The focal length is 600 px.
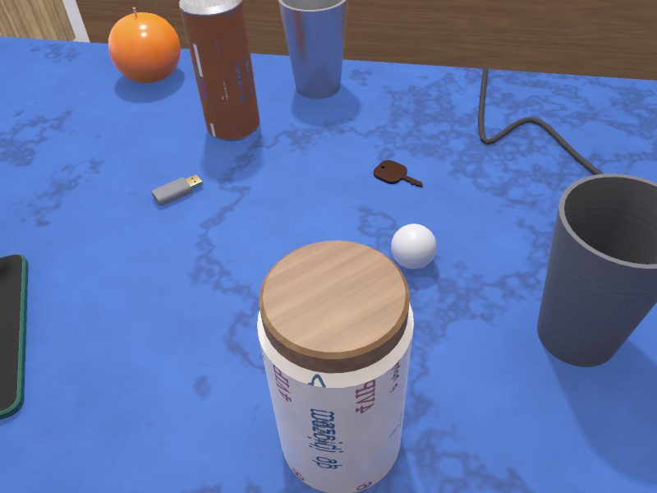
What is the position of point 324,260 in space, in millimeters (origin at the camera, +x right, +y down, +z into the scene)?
(-2, 6, 283)

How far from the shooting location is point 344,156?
0.566 meters

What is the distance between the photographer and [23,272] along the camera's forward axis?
470 millimetres

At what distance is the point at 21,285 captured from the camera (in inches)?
18.12

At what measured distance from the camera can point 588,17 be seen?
91.9cm

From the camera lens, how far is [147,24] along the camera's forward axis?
620 millimetres

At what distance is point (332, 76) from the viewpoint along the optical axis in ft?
2.023

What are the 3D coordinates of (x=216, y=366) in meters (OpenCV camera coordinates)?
(-0.077, 0.082, 0.414)

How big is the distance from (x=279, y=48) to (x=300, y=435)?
0.876 metres

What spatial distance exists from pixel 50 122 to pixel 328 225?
0.329 m

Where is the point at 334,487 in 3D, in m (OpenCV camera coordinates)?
(0.003, 0.135, 0.339)

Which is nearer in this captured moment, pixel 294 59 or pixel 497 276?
pixel 497 276

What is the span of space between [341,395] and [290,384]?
2.4 cm

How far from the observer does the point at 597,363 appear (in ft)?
1.314

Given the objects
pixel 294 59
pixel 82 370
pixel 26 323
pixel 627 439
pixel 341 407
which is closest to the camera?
pixel 341 407

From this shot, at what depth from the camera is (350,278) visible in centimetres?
27.5

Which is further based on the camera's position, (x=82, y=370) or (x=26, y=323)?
(x=26, y=323)

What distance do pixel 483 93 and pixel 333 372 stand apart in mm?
448

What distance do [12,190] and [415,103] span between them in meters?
0.396

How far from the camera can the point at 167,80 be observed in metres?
0.668

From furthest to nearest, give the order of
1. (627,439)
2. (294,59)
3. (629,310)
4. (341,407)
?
(294,59) > (627,439) > (629,310) > (341,407)

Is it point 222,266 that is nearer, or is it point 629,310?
point 629,310

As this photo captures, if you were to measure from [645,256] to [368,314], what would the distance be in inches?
8.57
